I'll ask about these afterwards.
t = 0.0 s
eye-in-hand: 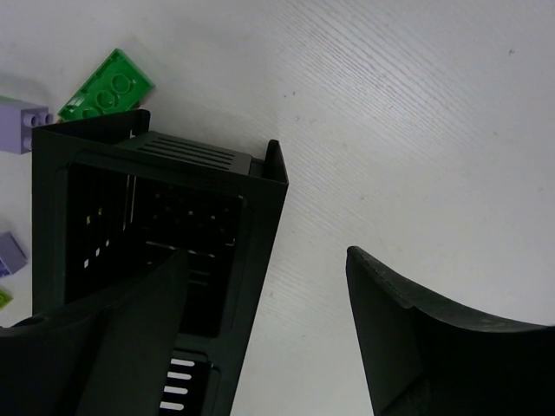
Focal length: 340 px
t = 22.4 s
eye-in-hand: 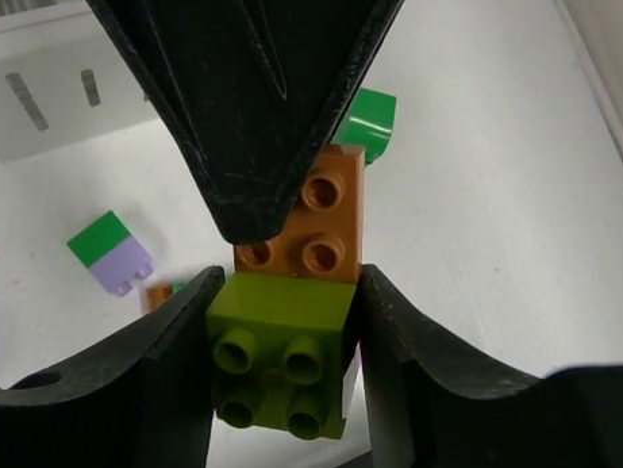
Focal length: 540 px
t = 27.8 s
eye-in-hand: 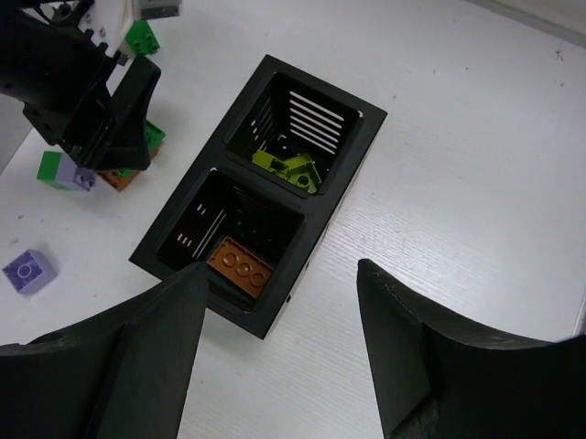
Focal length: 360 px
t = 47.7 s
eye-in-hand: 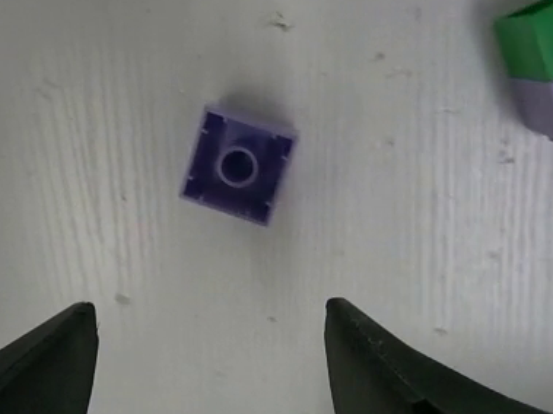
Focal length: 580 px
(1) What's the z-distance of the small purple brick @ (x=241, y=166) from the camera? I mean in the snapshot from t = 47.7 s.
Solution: 189 mm
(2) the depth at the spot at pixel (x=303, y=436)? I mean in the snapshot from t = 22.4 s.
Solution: 122 mm
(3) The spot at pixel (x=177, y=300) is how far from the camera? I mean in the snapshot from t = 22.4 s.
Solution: 115 mm
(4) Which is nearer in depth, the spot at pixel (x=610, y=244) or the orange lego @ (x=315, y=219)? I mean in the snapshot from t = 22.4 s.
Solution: the orange lego @ (x=315, y=219)
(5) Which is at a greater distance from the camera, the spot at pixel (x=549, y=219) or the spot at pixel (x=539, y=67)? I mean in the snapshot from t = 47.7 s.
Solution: the spot at pixel (x=549, y=219)
